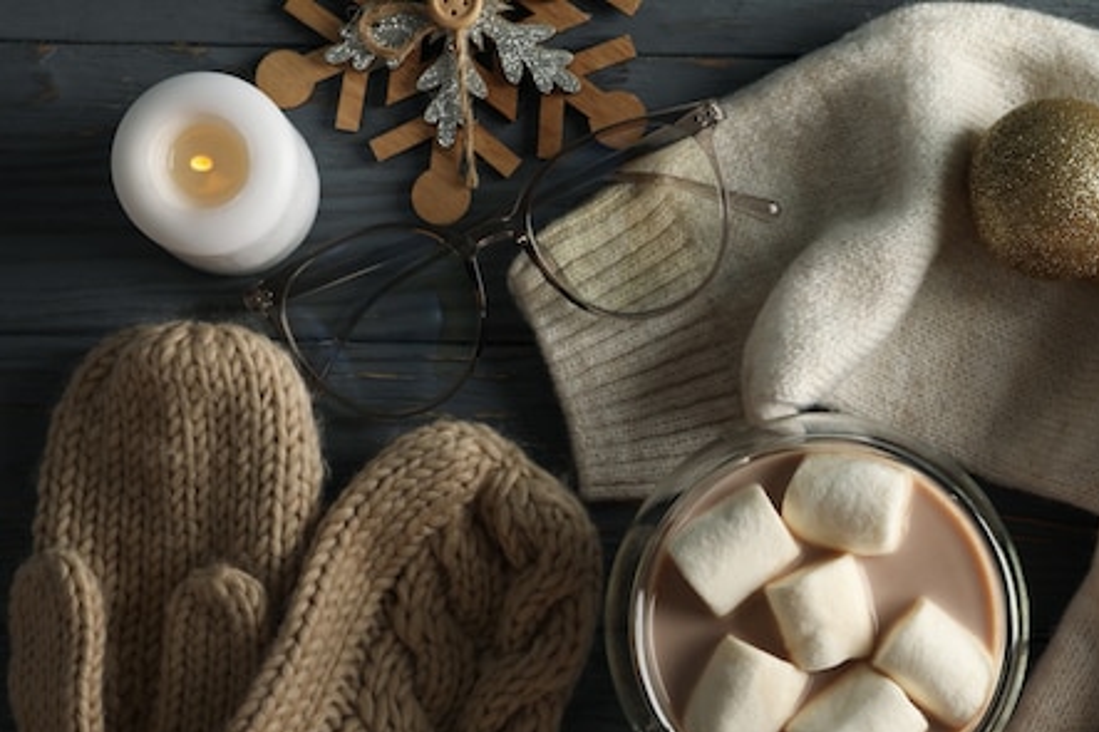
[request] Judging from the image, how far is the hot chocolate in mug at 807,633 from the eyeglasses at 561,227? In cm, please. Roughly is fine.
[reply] 14
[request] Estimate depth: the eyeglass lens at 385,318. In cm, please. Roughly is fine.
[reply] 62
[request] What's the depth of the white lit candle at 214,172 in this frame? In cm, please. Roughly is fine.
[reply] 59
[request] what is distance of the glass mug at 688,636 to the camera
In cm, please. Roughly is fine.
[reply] 58
